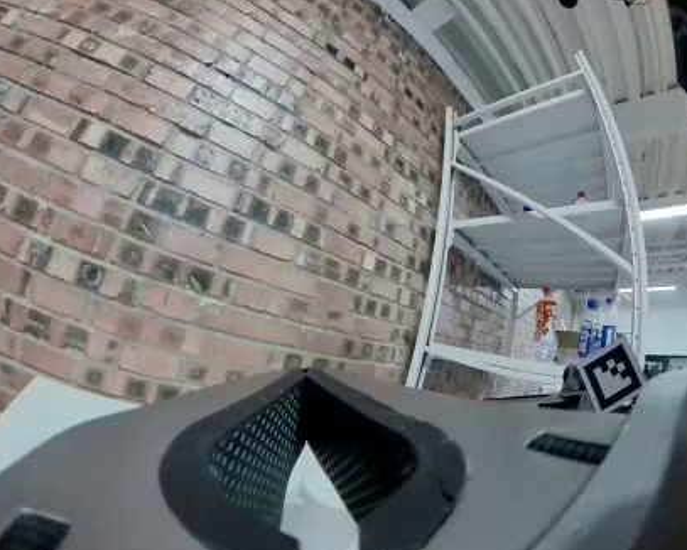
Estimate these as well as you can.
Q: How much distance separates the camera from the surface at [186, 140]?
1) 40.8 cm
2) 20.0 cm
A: 1
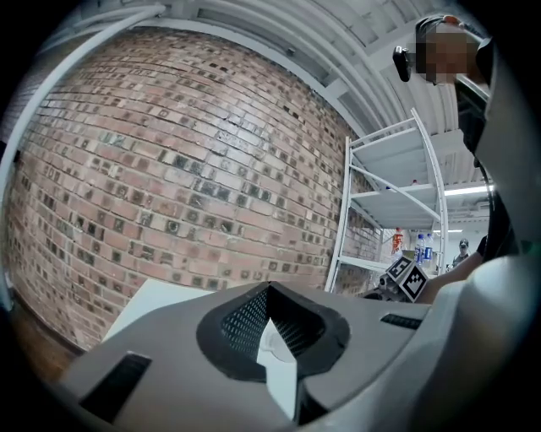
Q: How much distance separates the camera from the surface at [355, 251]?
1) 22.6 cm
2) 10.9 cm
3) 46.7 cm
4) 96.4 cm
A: 4
